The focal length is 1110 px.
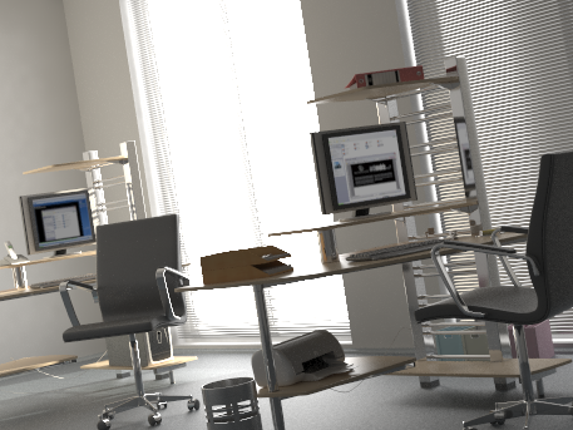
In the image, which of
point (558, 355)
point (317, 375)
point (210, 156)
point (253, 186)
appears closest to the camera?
point (317, 375)

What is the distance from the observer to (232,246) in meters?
8.01

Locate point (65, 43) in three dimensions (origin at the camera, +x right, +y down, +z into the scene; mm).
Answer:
(-1825, -1422, 9174)

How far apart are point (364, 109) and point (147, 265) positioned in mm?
1700

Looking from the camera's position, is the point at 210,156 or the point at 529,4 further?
the point at 210,156

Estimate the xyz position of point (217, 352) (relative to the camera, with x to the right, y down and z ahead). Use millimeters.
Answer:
(-503, 1006, 8150)

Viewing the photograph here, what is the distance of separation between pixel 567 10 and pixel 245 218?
9.74ft

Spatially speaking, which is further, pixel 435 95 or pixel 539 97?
pixel 435 95

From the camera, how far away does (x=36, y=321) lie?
8.78 metres

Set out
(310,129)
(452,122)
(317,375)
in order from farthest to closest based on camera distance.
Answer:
(310,129), (452,122), (317,375)

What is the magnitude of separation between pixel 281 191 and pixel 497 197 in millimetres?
1940

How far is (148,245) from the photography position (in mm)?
6111

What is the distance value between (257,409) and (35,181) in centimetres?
511

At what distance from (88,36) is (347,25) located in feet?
9.66

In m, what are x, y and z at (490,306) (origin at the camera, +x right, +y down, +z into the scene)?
(0.75, 0.34, 4.10)

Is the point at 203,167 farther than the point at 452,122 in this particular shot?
Yes

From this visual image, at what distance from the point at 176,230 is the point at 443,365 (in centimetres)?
169

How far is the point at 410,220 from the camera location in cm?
553

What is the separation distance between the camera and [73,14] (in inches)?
358

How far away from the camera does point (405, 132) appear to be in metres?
5.22

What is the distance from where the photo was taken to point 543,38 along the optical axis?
5869 mm

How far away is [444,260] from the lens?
21.6 feet

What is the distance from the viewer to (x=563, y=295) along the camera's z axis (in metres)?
4.05
